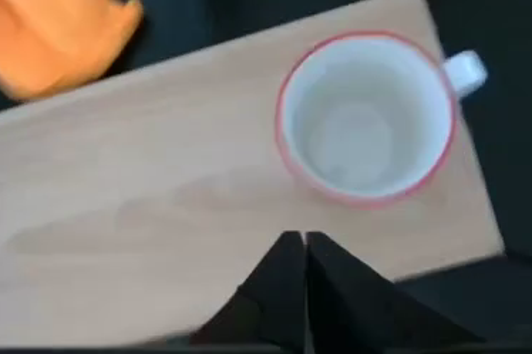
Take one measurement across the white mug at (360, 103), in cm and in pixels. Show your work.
Physical span ≈ 8.4 cm
Edge pixels: (293, 69), (448, 148)
Span in the image = sqrt((448 - 293)^2 + (148 - 69)^2) = 174 px
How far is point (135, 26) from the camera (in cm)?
39.8
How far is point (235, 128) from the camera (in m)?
0.340
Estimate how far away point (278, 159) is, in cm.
33.3
